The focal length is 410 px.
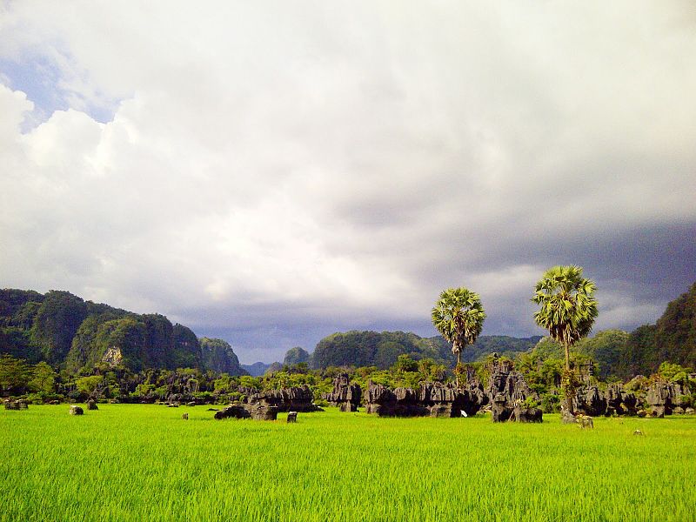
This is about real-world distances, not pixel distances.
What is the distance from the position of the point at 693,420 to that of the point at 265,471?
141 ft

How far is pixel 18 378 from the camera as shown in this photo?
7169 centimetres

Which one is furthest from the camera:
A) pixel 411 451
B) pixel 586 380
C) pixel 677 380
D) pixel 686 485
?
pixel 586 380

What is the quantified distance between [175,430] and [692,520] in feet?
72.5

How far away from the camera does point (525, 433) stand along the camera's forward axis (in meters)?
22.4

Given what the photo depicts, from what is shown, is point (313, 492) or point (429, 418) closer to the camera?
point (313, 492)

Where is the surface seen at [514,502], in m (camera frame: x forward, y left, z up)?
(8.72, -3.57, -5.17)

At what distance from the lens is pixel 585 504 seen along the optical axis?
867 cm

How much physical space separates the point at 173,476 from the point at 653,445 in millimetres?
18634

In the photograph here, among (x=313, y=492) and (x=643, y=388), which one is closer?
(x=313, y=492)

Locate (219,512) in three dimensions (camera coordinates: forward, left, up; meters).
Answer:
(7.79, 2.45, -4.82)

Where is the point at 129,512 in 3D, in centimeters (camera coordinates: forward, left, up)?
(756, 407, -468)

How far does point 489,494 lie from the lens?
9258 mm

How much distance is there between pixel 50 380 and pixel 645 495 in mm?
95788

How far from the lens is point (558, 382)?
3130 inches

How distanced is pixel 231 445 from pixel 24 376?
78626 mm

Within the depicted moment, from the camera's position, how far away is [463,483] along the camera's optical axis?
10.2m

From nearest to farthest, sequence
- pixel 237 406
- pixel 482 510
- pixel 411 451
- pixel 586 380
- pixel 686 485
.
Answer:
pixel 482 510
pixel 686 485
pixel 411 451
pixel 237 406
pixel 586 380

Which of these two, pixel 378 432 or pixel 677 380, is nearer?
pixel 378 432

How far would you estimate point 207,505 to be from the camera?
26.2ft

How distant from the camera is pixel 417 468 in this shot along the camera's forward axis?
1188 cm

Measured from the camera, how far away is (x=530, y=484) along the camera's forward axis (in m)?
10.3

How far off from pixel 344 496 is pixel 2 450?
41.7ft
